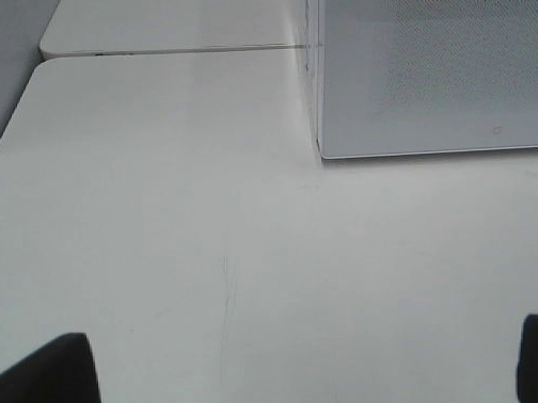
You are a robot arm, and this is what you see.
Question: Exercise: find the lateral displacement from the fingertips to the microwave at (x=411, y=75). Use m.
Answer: right: 0.10 meters

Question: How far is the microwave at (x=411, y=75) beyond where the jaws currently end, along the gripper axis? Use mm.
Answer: 396 millimeters

